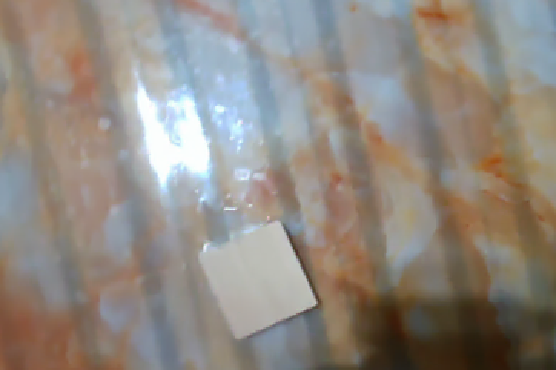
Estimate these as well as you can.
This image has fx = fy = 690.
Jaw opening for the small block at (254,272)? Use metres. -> 0.047 m
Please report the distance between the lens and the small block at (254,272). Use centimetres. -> 36.7 cm
